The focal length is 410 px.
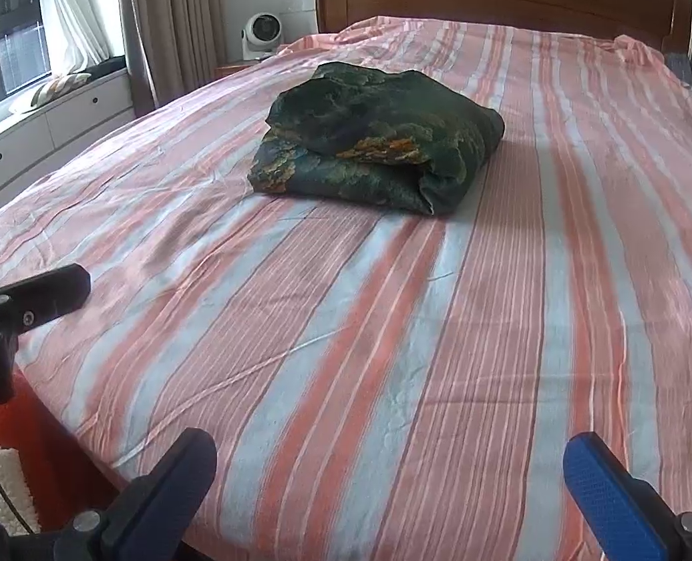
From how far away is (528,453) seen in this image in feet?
0.741

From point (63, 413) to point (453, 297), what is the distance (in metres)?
0.345

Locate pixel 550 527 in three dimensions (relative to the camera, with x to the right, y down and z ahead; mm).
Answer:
(117, 142, 185)

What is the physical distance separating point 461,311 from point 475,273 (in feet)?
0.184

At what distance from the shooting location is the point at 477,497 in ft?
0.682

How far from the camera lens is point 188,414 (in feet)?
0.874

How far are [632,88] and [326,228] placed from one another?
4.936 ft

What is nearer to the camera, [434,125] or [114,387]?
[114,387]

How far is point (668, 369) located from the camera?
0.857ft

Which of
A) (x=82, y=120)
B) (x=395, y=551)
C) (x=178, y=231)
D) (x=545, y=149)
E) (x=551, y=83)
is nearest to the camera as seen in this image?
(x=395, y=551)

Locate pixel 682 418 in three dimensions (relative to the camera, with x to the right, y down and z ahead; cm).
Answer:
(25.7, 10.2, 22.4)

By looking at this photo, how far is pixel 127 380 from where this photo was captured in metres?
0.289

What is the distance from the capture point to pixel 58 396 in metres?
0.272

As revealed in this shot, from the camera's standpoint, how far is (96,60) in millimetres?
1904

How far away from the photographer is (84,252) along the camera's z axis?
437mm

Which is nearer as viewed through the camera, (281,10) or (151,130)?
(151,130)

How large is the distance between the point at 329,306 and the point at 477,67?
1.238 metres

